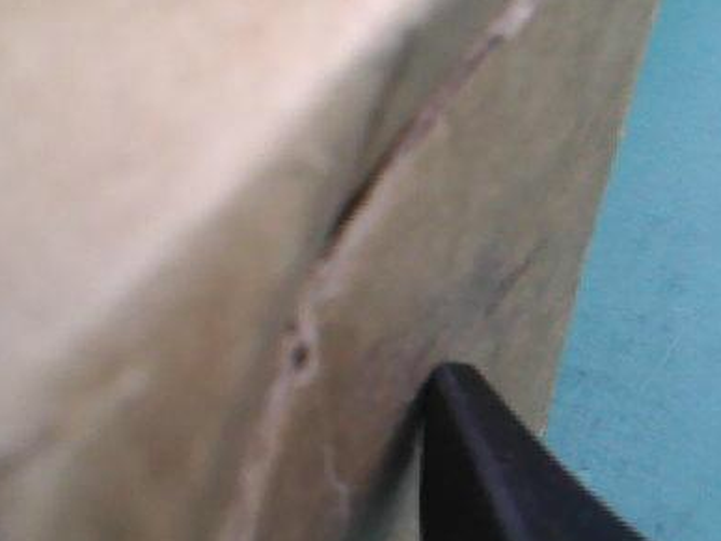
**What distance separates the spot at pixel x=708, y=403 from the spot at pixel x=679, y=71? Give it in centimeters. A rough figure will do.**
11 cm

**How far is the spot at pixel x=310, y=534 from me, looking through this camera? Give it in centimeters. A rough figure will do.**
10 cm

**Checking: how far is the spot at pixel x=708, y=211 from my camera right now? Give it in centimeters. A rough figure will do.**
27 cm

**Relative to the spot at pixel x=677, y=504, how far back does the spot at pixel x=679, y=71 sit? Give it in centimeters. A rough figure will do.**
6 cm

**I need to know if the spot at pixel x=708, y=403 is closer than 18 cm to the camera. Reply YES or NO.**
NO

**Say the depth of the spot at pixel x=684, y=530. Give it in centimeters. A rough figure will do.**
23 cm

